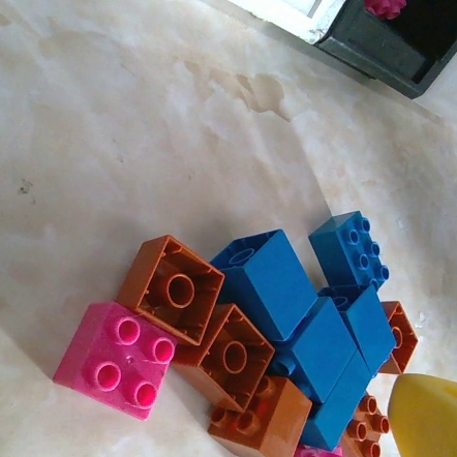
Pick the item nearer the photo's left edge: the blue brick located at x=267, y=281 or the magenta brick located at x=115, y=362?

The magenta brick

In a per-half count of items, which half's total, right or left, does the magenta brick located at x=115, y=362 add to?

Left

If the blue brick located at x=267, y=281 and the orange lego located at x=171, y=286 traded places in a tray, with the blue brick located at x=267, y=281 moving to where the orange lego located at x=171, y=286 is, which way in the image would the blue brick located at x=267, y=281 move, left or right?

Left

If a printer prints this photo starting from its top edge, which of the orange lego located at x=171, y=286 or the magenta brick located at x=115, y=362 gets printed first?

The orange lego

